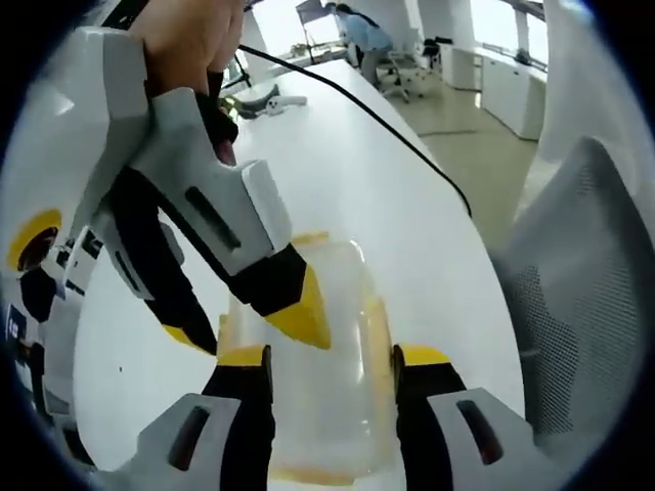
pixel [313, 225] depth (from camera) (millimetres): 272
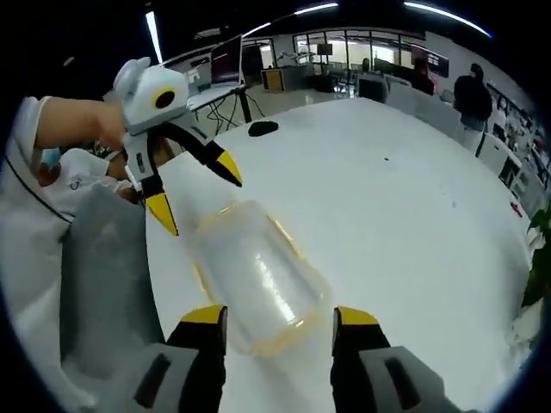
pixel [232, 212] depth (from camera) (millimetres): 338
